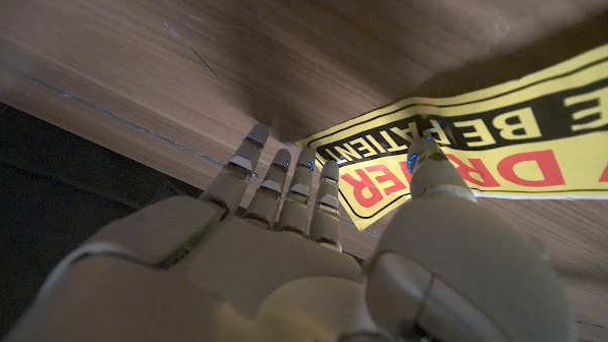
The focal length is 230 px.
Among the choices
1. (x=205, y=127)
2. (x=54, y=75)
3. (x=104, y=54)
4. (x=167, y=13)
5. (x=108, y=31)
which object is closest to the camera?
(x=167, y=13)

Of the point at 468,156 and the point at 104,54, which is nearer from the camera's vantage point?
the point at 468,156

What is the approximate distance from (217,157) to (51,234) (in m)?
0.476

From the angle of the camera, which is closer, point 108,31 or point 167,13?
point 167,13

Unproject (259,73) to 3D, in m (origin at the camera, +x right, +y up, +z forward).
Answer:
(-0.027, 0.054, 0.141)

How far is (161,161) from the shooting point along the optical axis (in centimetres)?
45.3

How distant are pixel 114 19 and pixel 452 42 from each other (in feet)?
0.627

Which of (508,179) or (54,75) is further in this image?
(54,75)

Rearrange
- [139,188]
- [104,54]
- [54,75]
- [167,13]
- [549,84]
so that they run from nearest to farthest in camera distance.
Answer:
[549,84], [167,13], [104,54], [54,75], [139,188]

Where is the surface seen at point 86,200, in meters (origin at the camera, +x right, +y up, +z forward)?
(-0.487, -0.061, 0.521)

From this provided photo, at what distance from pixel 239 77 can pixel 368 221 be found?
16.8 cm

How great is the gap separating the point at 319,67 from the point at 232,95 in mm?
79

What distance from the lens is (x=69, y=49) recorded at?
0.203m

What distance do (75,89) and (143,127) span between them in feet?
0.238

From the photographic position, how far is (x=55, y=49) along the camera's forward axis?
213 millimetres

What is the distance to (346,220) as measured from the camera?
341 mm

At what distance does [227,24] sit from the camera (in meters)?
0.120

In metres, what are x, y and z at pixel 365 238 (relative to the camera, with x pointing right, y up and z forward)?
(0.110, -0.113, 0.399)

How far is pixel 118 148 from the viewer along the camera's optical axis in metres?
0.501

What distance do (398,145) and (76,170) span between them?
2.287 ft

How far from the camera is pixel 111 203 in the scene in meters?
0.529

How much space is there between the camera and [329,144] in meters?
0.174

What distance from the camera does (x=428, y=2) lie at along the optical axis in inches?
3.15
